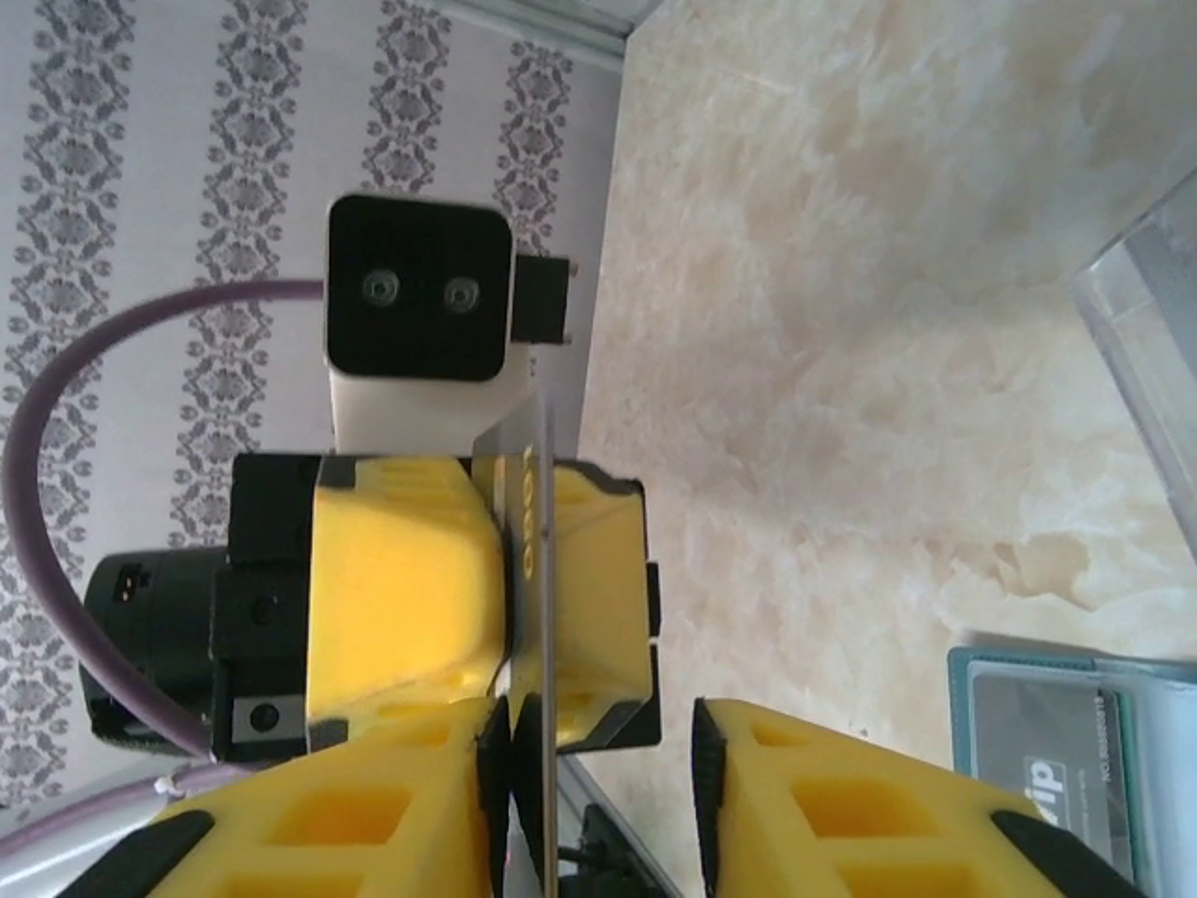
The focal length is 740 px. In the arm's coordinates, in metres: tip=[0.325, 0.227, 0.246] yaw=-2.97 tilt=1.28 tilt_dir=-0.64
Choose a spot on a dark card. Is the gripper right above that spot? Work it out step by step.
Dark card: at (1048, 749)
Where the gripper would land: right of the image
Error right in the image ≈ -0.107 m
Error up in the image ≈ -0.015 m
Image right, in the arm's axes = (cos(yaw), sin(yaw)) = (cos(-2.97), sin(-2.97)) = (-0.985, -0.171)
Image up, in the arm's axes = (-sin(yaw), cos(yaw)) = (0.171, -0.985)
Move = error right × image right + error up × image up = -0.107 × (-0.985, -0.171) + (-0.015) × (0.171, -0.985) = (0.103, 0.033) m
Goal = tip + move = (0.325, 0.227) + (0.103, 0.033) = (0.428, 0.260) m
Length of the move = √(0.103² + 0.033²) = 0.108 m
Lined up (within 0.02 m)? 0.108 ≥ 0.02, so no
